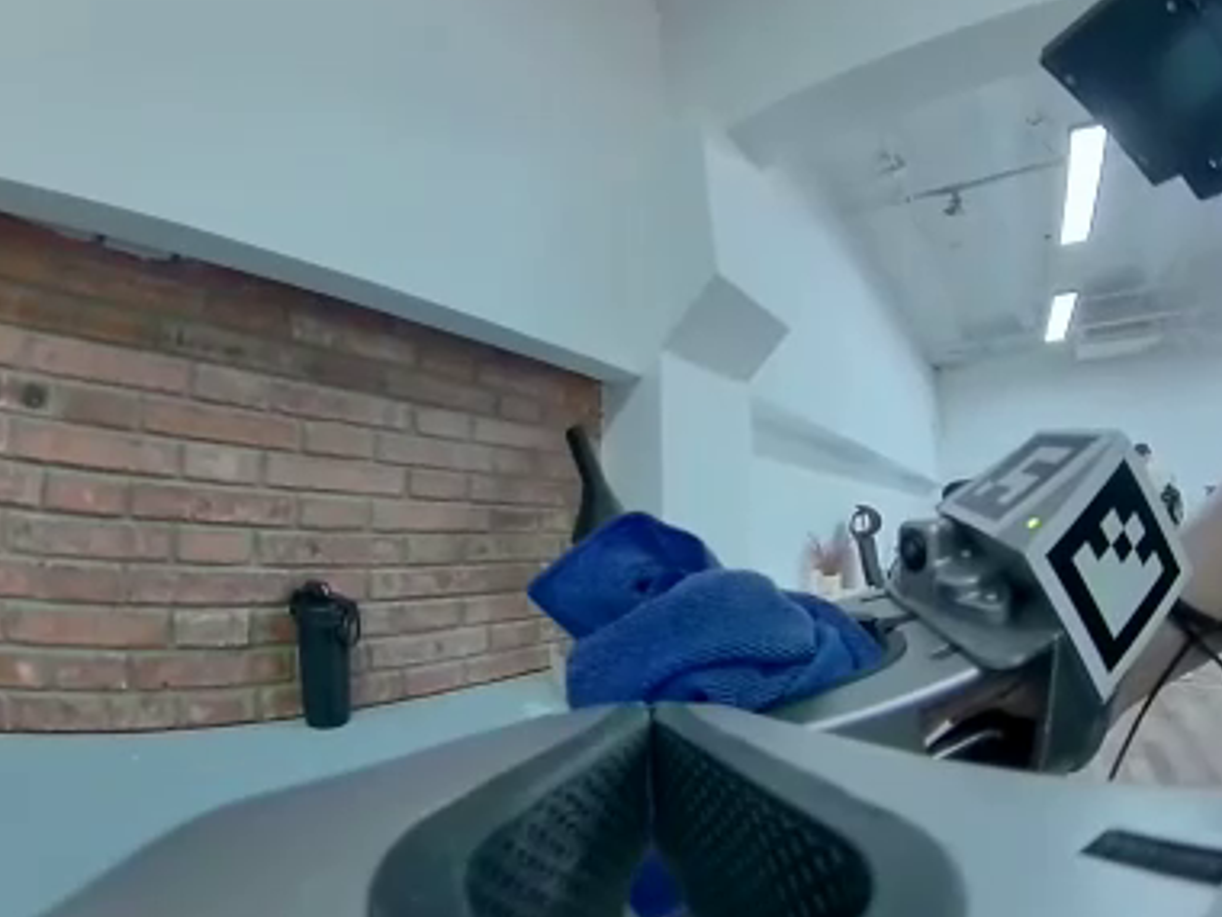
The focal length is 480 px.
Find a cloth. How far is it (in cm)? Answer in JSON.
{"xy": [660, 619], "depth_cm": 14.2}
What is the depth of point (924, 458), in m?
3.874
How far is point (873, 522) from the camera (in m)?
2.777
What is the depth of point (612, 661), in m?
0.142
